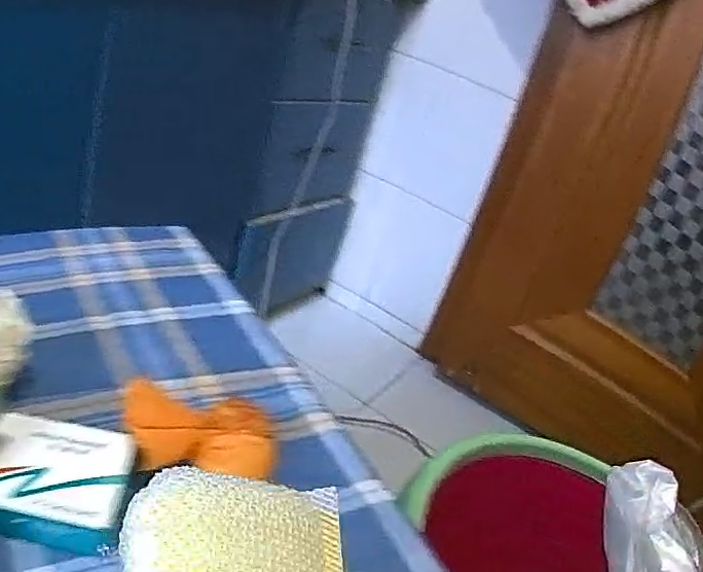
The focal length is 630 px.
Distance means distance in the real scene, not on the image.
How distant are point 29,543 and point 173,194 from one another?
81.0 cm

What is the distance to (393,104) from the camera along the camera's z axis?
4.573ft

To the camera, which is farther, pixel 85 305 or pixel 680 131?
pixel 680 131

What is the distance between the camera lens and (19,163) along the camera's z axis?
0.674 m

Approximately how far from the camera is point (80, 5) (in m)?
0.647

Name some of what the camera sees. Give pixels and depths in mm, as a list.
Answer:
- white-teal carton [46,489]: 202 mm
- bag [648,561]: 170 mm

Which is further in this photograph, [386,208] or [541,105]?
[386,208]

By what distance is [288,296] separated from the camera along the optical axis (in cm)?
145.4

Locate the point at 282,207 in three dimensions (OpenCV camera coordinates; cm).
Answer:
(-13.2, -15.8, 125.5)

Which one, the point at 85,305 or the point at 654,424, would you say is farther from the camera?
the point at 654,424

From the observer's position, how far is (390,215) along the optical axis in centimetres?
148.0

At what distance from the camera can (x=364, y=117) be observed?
1.376 m

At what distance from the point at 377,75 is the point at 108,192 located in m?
0.711

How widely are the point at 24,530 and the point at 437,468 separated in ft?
0.734

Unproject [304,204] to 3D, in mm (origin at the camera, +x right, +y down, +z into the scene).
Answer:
(-93, -173, 1330)

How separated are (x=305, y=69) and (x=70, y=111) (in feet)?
1.620

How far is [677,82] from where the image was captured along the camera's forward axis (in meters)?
1.034

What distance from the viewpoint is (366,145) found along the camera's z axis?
4.748ft
